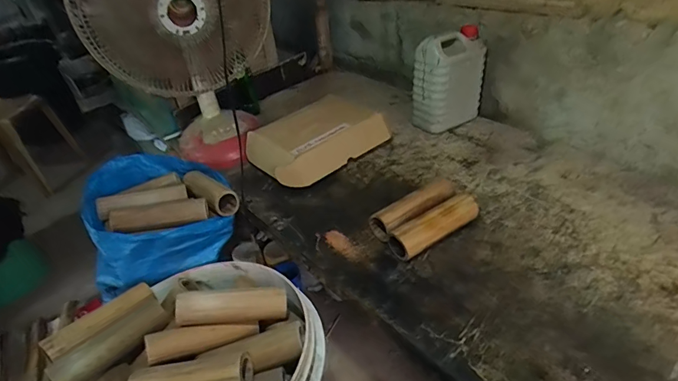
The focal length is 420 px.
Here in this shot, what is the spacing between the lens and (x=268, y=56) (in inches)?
52.21

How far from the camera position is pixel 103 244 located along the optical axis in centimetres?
81.7

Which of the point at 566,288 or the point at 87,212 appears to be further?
the point at 87,212

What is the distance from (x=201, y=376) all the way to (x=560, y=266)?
596 millimetres

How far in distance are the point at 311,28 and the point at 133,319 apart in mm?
1291

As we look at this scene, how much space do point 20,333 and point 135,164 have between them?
0.906 metres

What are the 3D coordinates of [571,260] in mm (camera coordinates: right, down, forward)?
(392, 118, 712)

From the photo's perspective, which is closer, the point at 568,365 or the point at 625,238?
the point at 568,365

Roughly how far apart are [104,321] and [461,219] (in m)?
0.651

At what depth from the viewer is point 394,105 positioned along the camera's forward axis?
47.92 inches

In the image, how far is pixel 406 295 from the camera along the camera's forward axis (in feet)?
2.265

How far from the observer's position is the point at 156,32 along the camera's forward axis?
83.0 cm

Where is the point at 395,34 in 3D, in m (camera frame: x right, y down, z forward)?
(0.177, -0.486, 1.320)

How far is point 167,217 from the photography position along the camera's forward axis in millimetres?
855

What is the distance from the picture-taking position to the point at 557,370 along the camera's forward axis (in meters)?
0.560

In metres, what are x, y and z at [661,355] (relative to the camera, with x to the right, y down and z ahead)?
(0.427, 0.219, 0.561)

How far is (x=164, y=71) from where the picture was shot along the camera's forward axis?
3.488 ft

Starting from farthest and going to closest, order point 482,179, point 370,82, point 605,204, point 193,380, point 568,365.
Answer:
point 370,82 → point 482,179 → point 605,204 → point 193,380 → point 568,365

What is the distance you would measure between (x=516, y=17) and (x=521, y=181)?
1.331ft

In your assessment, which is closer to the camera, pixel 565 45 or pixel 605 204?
pixel 605 204

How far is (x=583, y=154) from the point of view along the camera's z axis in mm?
971

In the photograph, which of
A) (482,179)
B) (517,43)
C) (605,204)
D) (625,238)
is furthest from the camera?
(517,43)

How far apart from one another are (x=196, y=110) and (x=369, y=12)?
0.632 metres
